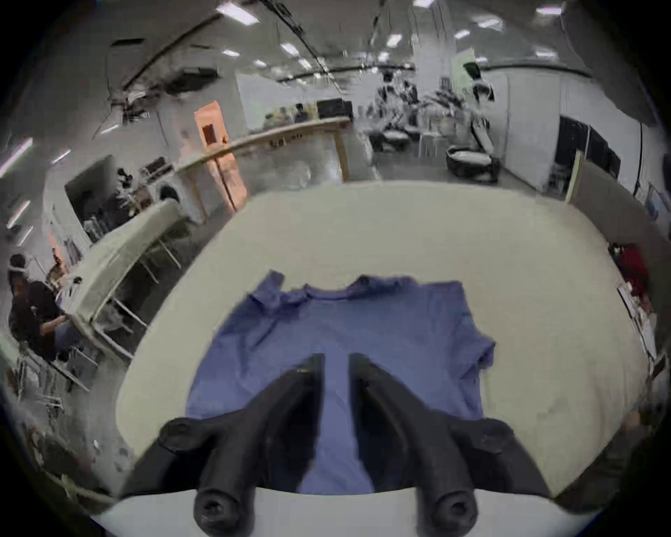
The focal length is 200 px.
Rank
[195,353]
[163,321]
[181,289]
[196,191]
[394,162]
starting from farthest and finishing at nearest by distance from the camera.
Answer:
[394,162] > [196,191] > [181,289] > [163,321] > [195,353]

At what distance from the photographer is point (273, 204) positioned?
33.00 inches

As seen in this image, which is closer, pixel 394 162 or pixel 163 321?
pixel 163 321

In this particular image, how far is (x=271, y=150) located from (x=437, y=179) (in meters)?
5.22

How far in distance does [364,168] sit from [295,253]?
2.54m

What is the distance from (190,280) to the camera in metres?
0.54

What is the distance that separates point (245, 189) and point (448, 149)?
10.118 ft

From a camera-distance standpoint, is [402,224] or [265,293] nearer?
[265,293]

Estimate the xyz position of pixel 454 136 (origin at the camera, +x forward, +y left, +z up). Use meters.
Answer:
(3.189, -2.596, 2.881)

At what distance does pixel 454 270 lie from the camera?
1.359 feet

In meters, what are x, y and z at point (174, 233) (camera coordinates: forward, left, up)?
(1.297, 1.351, 0.297)

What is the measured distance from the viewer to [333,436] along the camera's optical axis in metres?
0.22

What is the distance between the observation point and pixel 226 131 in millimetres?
4907

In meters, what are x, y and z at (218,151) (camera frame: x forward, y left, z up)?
(1.369, 1.045, 1.051)

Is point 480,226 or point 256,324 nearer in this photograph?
point 256,324

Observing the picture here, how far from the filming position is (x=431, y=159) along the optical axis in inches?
103.97

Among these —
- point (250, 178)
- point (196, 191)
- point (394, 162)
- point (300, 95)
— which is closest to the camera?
point (196, 191)

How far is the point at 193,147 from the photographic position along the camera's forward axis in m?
5.00

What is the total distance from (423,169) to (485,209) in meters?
2.16

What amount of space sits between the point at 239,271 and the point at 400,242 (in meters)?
0.46

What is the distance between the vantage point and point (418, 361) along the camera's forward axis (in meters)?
0.28

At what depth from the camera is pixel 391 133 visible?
284.3cm

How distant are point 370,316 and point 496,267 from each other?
0.35m
